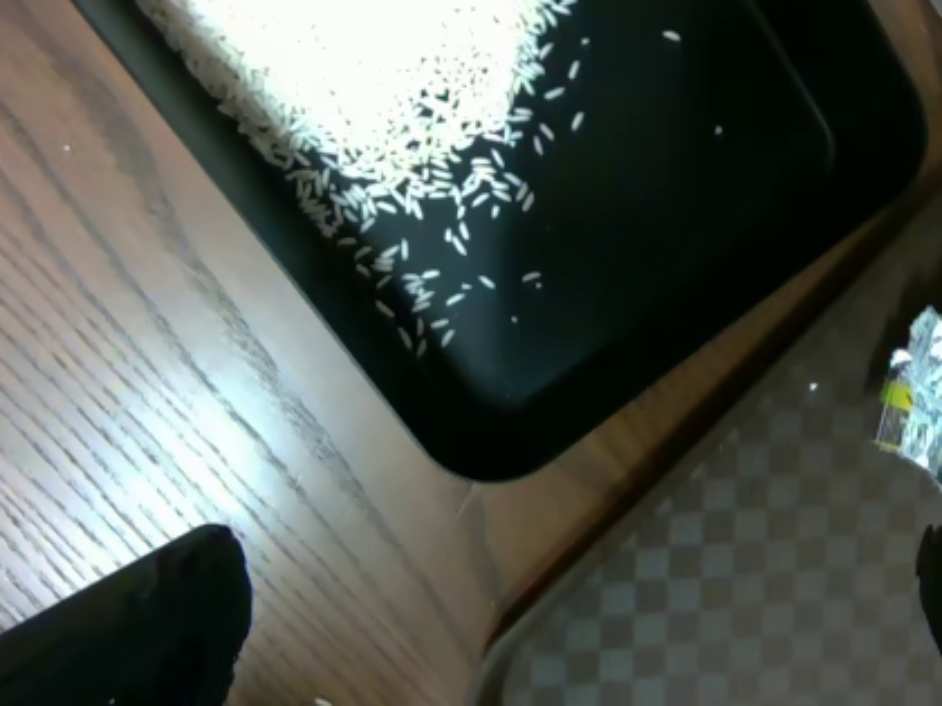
lateral correction for the black tray at 597,348 - right: 0.7 cm
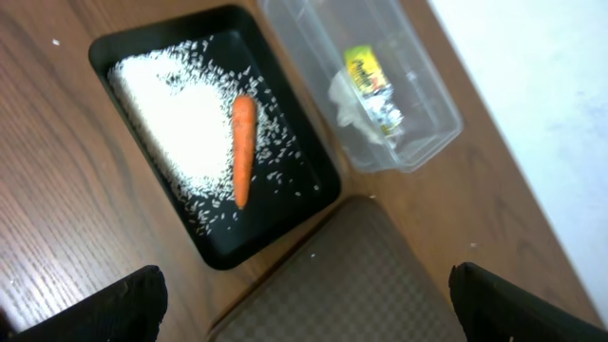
lateral correction for the orange carrot at 243,147 - left: 7.2 cm
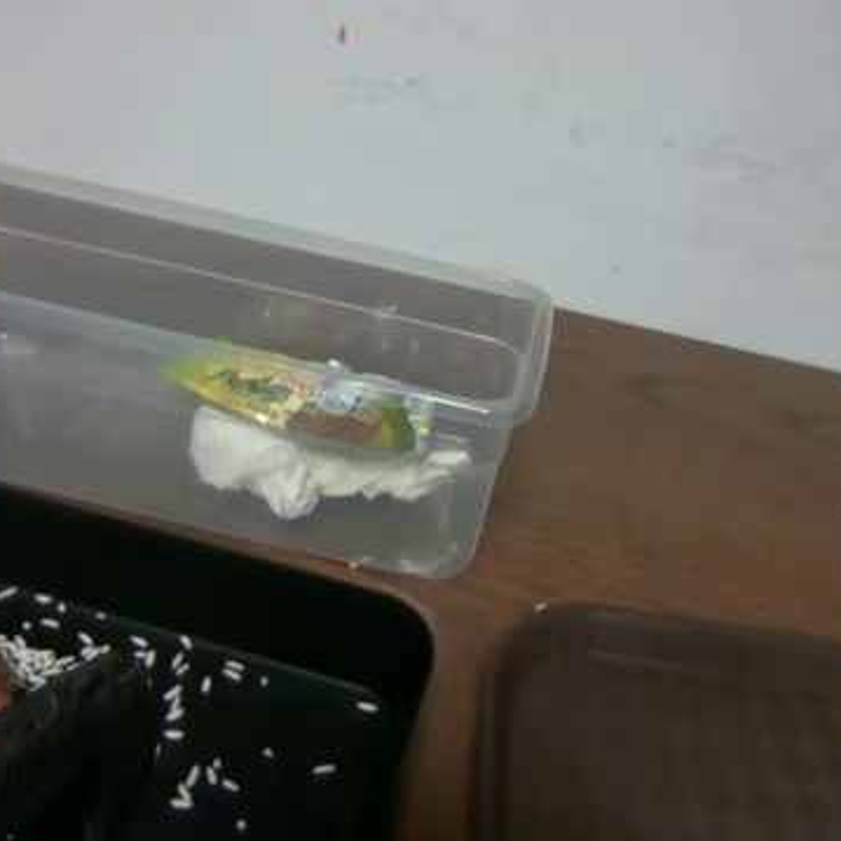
lateral correction for the black tray at 352,631 - left: 5.2 cm
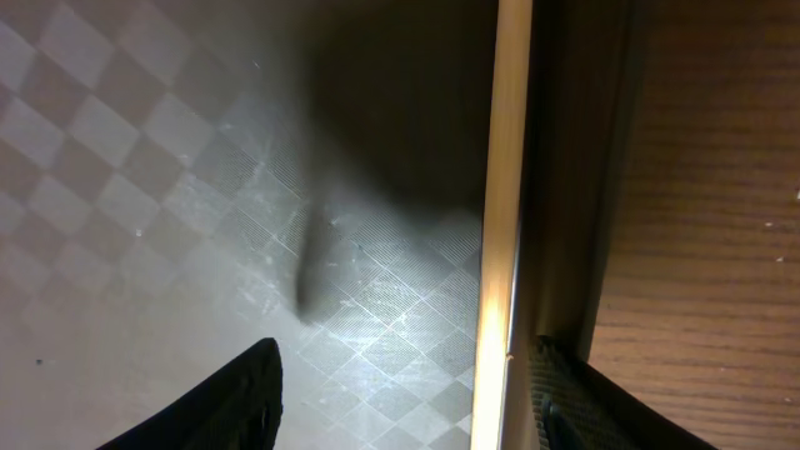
lateral correction for the thin wooden chopstick at 505,188 - right: 2.5 cm
